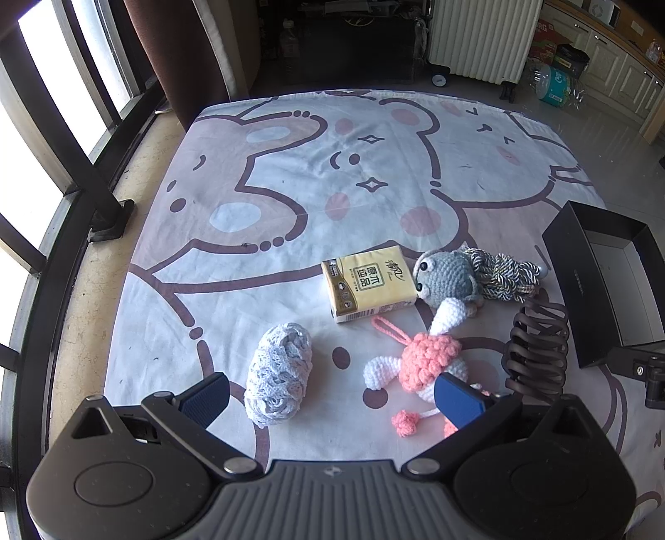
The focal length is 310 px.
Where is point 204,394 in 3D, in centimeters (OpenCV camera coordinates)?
(-5.1, 3.6, 11.3)

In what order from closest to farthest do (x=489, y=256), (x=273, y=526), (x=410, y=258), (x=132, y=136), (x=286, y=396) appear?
(x=273, y=526), (x=286, y=396), (x=489, y=256), (x=410, y=258), (x=132, y=136)

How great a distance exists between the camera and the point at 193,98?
17.13 inches

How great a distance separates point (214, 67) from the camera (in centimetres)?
39.1

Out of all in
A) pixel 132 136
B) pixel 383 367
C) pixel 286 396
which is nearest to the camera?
pixel 286 396

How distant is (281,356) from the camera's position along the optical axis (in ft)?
0.744

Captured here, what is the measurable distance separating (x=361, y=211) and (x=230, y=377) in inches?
8.52

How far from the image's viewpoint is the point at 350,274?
269mm

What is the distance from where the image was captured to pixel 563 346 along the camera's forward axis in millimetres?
222

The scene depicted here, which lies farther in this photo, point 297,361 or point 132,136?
point 132,136

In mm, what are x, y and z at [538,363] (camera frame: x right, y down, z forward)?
(171, 50, 214)

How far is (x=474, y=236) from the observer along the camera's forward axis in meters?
0.317

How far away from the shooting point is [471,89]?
800mm

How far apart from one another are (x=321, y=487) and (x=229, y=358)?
234 millimetres

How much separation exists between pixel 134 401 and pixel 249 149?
35.6cm

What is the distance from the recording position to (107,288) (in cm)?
37.0

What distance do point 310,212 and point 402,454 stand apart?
0.260 metres

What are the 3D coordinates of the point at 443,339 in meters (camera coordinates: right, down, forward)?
(0.083, 0.027, 0.221)

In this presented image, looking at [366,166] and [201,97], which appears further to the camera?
[201,97]

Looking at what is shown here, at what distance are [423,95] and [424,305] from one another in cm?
40.5

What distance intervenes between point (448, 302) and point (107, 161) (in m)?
0.525

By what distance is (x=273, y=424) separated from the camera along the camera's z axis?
226 millimetres

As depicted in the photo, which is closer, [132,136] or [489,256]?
[489,256]
